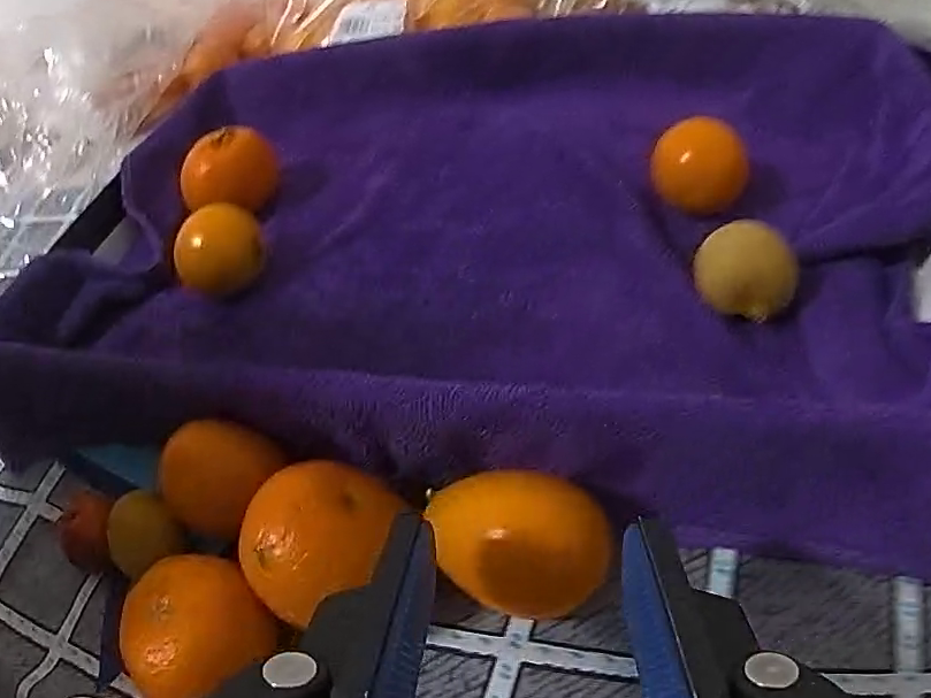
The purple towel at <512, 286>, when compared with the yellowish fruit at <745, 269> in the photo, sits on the left.
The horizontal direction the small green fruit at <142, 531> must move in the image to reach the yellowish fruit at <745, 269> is right.
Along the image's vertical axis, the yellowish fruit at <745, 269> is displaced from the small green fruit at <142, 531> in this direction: up.
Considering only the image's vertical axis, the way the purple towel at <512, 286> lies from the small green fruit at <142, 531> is up.
